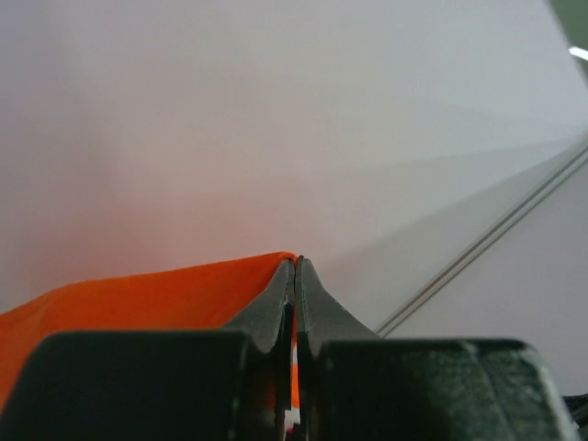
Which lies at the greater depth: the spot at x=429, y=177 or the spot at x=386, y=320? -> The spot at x=386, y=320
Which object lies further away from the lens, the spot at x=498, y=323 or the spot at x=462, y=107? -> The spot at x=498, y=323
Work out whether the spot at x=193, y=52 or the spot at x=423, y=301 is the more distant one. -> The spot at x=423, y=301
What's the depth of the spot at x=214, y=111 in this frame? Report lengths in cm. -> 46.7cm
